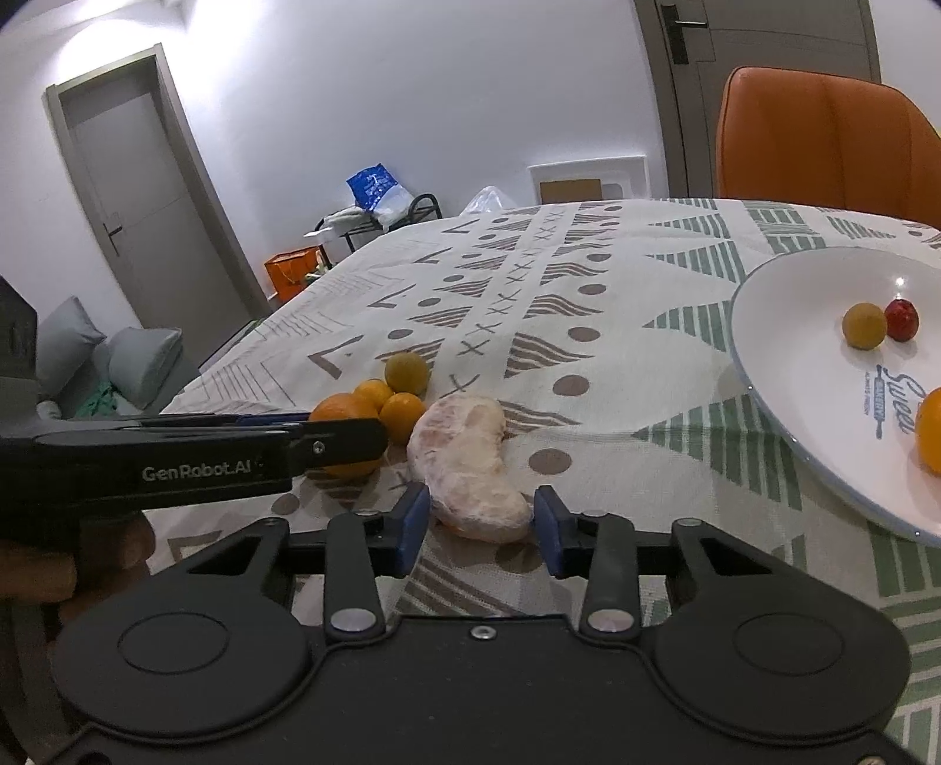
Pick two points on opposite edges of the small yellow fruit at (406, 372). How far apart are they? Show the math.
Actual span: about 2.5 cm
Endpoints: (385, 370), (428, 375)
Apparent span = sqrt((428 - 385)^2 + (375 - 370)^2) = 43 px
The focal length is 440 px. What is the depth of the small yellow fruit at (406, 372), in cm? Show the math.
Depth = focal length * actual span / apparent span = 440 * 2.5 / 43 = 25.6 cm
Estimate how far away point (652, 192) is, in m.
1.459
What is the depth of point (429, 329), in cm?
29.9
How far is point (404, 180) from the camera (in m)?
1.857
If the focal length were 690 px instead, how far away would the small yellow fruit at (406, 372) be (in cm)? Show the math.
Depth = focal length * actual span / apparent span = 690 * 2.5 / 43 = 40.1 cm
